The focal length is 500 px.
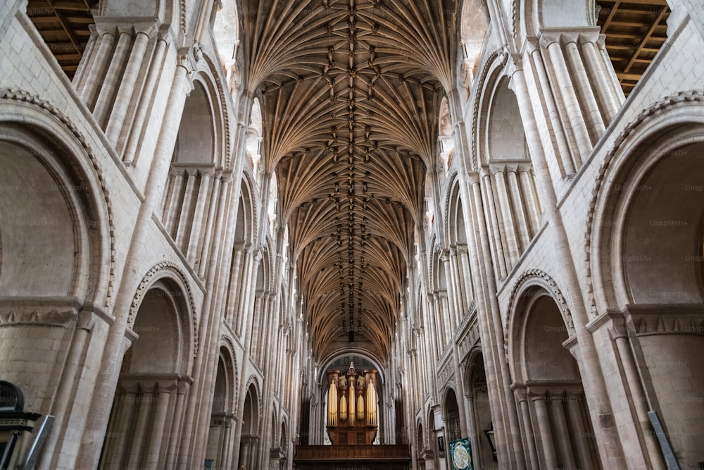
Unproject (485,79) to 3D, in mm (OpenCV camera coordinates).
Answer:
(3595, -4173, 13539)

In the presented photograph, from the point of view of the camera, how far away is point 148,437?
10344 mm

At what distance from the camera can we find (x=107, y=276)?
25.3ft

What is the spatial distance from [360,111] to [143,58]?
14126mm

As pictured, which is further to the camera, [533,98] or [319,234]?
[319,234]

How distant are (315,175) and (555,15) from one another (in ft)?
57.6

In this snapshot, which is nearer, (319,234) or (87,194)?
(87,194)

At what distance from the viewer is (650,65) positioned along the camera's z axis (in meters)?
6.62

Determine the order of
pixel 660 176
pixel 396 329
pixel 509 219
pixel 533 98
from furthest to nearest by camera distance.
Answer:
1. pixel 396 329
2. pixel 509 219
3. pixel 533 98
4. pixel 660 176

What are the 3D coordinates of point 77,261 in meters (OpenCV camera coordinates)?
(-4.04, 0.38, 7.41)

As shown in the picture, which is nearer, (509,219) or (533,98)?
(533,98)

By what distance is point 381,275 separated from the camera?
1487 inches

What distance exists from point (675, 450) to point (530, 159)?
8814 millimetres

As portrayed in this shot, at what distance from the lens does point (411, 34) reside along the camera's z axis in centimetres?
1808

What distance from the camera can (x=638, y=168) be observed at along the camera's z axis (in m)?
6.93

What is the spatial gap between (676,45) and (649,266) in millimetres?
3030

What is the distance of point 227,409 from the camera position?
14672 mm

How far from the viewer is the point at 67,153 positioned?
695cm

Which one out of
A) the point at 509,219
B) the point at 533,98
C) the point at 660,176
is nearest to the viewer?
the point at 660,176

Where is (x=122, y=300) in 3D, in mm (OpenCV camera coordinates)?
(-3666, 1048, 8039)

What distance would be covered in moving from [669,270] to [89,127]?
8.78 m

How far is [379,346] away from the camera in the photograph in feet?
162

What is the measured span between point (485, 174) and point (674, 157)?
291 inches
